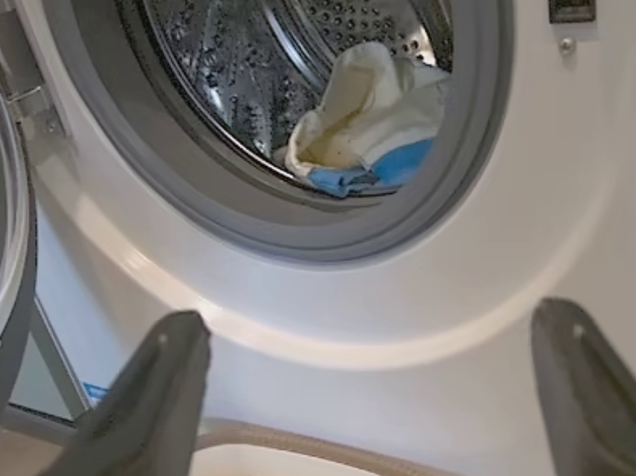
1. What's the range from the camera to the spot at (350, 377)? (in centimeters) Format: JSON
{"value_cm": 55.7}
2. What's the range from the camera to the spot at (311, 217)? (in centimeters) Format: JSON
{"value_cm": 53.9}
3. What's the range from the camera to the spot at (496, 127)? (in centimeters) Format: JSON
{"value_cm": 41.4}
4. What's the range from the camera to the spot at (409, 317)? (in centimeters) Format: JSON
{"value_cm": 51.6}
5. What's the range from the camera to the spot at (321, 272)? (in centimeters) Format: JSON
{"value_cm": 54.2}
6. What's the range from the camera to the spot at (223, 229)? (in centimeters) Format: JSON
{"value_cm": 56.5}
